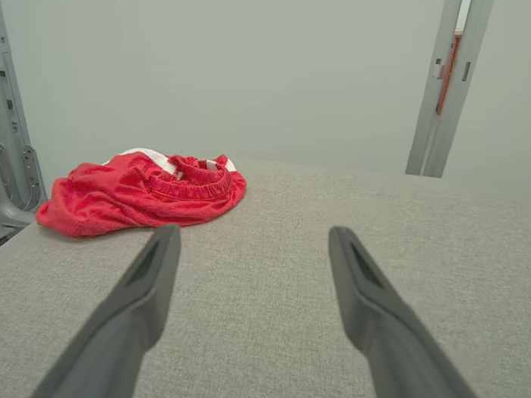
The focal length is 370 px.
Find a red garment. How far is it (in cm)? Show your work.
Location: (122, 194)
Opposite edges: (48, 201), (244, 179)
Apparent size = sqrt((244 - 48)^2 + (201 - 179)^2) = 197 px
True size ≈ 21.6 cm
Depth = focal length * true size / apparent size = 370 * 21.6 / 197 = 40.6 cm
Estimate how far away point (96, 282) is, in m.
0.31
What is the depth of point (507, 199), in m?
0.45
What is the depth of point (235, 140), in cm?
89.6
